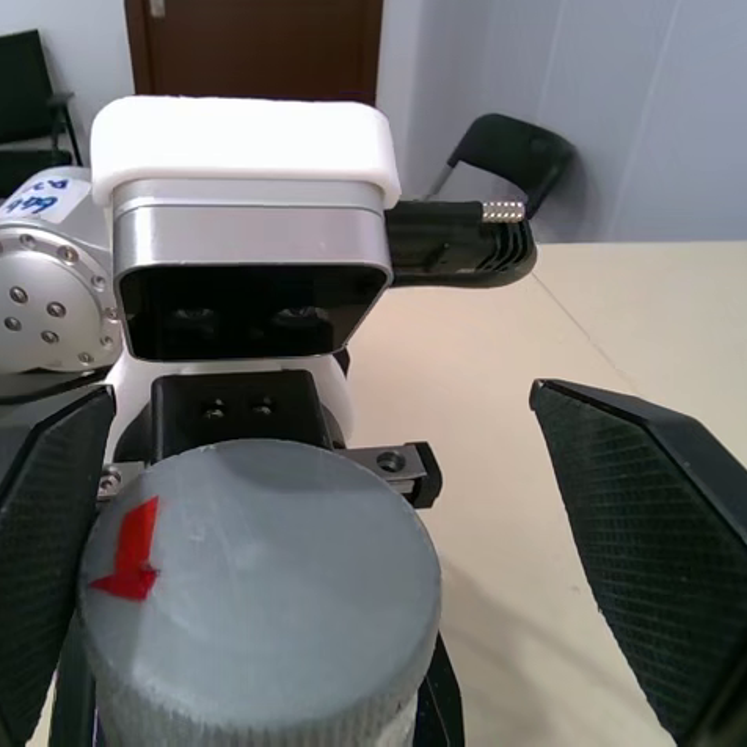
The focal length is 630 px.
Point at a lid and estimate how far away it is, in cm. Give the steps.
Location: (258, 583)
Edge pixels: (79, 593), (441, 593)
Size in pixels = 441 - 79 = 362 px
Actual size ≈ 4.5 cm
Depth = focal length * actual size / size in pixels = 630 * 4.5 / 362 = 7.8 cm
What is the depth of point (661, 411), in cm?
7.7
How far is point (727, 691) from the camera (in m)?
0.06
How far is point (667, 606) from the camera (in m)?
0.07
